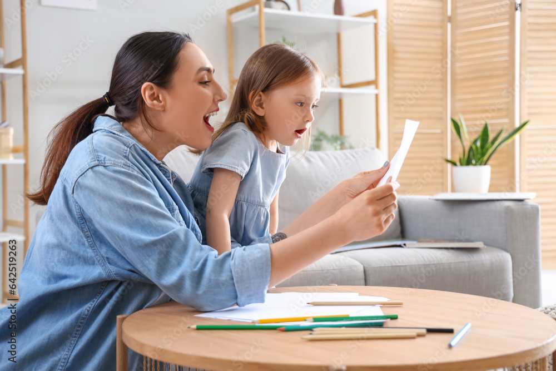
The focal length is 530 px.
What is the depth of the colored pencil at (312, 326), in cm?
73.5
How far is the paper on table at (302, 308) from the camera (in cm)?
85.0
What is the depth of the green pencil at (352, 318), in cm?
76.9
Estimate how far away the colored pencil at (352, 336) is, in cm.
68.8
